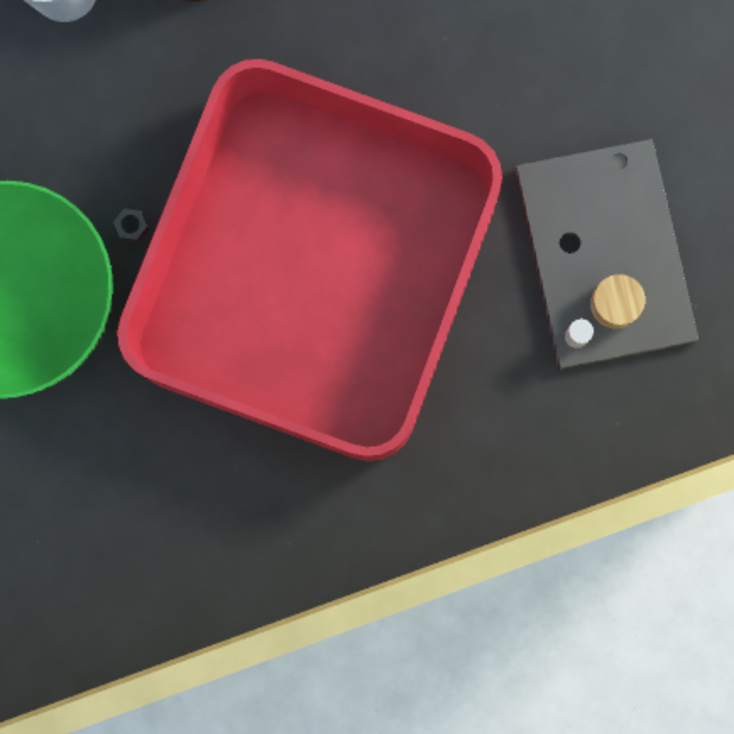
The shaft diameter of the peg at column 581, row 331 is 0.8 inches.
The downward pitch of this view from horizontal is 82°.
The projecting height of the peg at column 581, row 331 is 1.2 inches.
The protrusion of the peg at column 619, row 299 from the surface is 0.9 inches.
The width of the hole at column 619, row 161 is 0.6 inches.
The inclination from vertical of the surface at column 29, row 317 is 90°.
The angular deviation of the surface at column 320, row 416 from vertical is 90°.
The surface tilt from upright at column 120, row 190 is 90°.
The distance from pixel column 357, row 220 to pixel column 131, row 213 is 7.7 inches.
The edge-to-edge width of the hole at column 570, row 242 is 0.7 inches.
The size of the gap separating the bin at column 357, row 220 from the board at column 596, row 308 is 0.8 inches.
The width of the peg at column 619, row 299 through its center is 1.7 inches.
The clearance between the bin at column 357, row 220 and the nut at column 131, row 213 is 0.8 inches.
